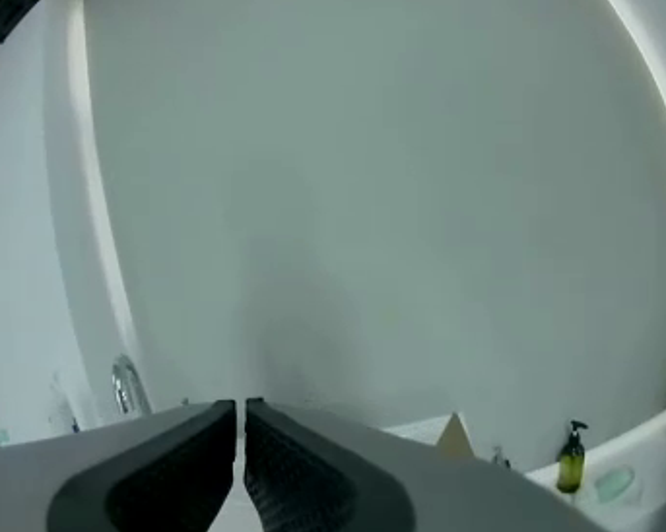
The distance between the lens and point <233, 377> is 0.686 m.
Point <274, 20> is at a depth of 0.601 m.
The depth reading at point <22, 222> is 0.518 m.
